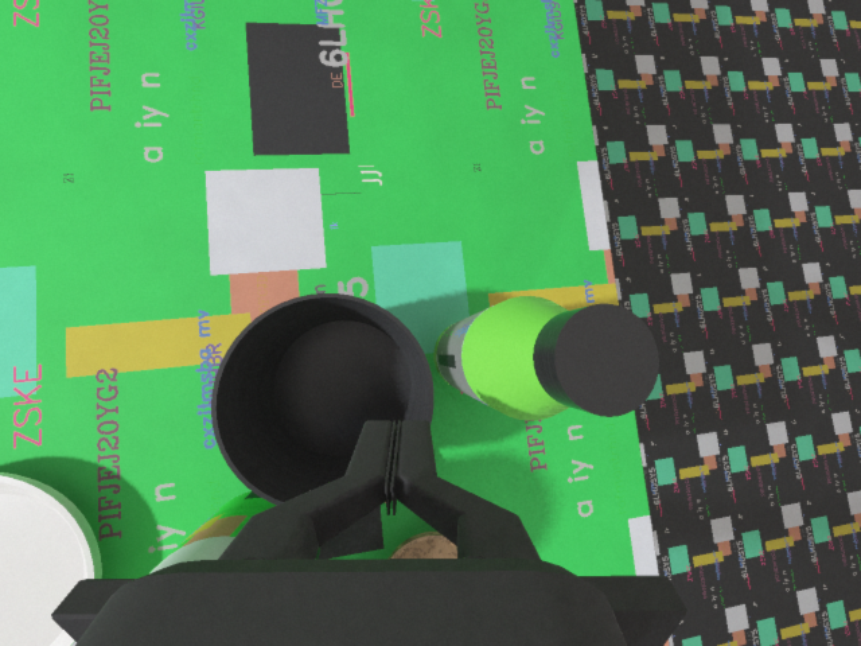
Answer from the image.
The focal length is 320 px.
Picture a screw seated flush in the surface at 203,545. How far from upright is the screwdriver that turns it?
90°

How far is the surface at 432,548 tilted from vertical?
90°

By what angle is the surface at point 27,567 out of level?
0°

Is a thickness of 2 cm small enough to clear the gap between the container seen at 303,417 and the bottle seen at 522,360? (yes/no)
no

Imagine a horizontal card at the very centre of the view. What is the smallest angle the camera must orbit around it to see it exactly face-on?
9°

